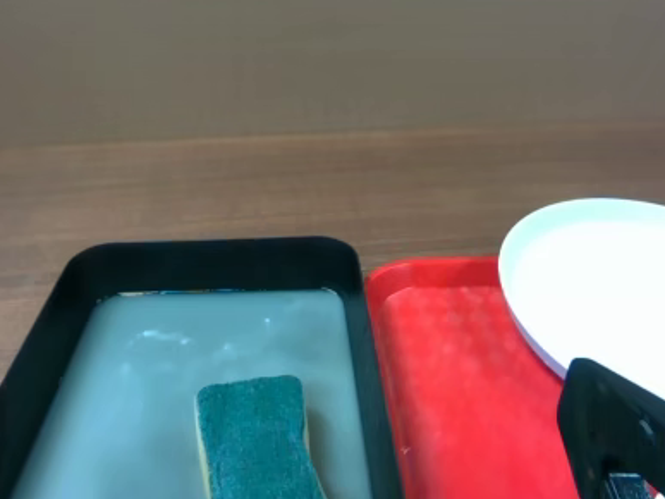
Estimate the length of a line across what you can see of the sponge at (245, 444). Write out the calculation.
Real span: about 4.8 cm
Endpoints: (201, 451), (307, 436)
Apparent span = sqrt((307 - 201)^2 + (451 - 436)^2) = 107 px
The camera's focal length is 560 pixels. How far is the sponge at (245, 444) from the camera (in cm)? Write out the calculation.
Depth = focal length * real span / apparent span = 560 * 4.8 / 107 = 25.1 cm
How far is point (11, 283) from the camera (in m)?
0.413
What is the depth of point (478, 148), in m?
0.581
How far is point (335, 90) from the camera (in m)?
0.610
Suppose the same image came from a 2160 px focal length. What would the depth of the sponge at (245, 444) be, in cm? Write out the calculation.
Depth = focal length * real span / apparent span = 2160 * 4.8 / 107 = 96.9 cm
